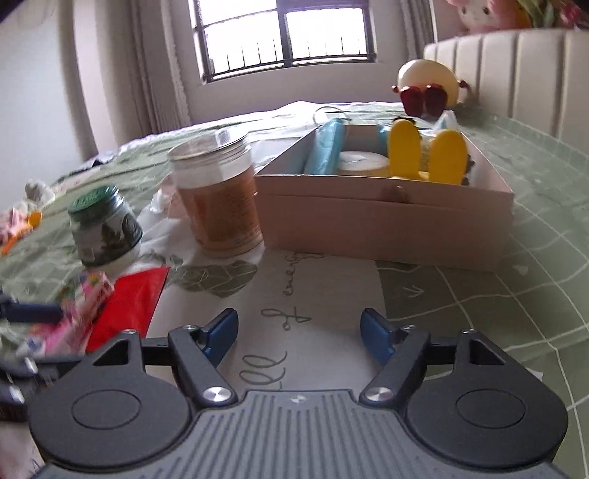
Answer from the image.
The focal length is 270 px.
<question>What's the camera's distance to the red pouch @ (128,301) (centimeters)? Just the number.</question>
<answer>19.8</answer>
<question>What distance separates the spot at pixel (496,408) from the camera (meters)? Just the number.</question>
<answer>0.043</answer>
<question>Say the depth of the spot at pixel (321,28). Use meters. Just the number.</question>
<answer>1.597</answer>
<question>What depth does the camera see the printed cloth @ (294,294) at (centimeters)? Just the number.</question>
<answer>19.1</answer>
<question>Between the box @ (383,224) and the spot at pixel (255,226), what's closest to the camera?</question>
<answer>box @ (383,224)</answer>
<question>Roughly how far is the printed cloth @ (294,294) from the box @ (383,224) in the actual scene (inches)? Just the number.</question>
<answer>3.1</answer>
